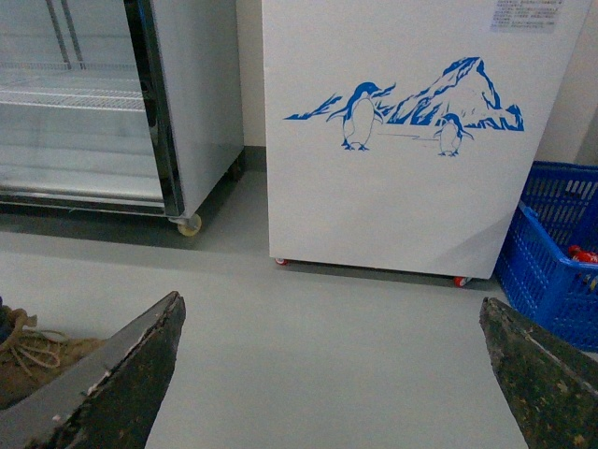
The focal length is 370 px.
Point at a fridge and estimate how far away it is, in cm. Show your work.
Location: (411, 140)
Opposite edges: (266, 139), (540, 139)
Apparent size = 540 - 266 = 274 px
Physical size ≈ 50.9 cm
Distance = focal length × physical size / apparent size = 370 × 50.9 / 274 = 68.7 cm
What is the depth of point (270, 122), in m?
0.73
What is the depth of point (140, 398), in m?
0.08
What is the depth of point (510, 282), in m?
0.83
